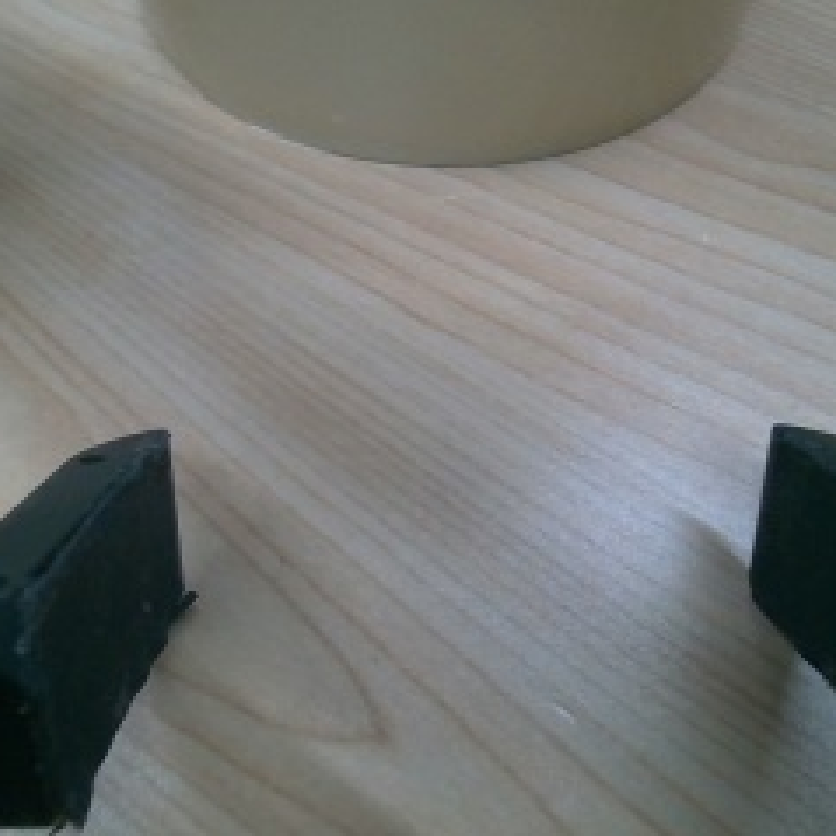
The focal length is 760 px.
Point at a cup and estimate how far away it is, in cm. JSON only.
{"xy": [400, 78], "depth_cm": 12.6}
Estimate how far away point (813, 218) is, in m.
0.134
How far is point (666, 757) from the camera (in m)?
0.092
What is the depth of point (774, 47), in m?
0.157
